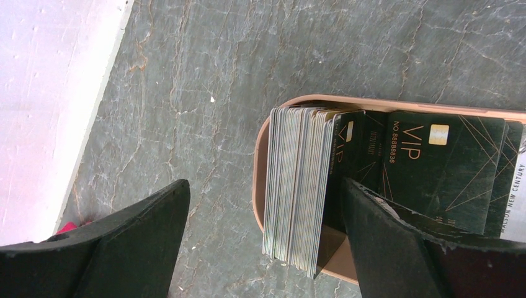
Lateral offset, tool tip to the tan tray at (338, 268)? right 0.04 metres
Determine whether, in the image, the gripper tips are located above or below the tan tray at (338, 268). above
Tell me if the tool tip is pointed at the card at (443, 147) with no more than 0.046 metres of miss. no
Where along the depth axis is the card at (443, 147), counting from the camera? 0.15 metres
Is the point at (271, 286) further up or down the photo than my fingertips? down
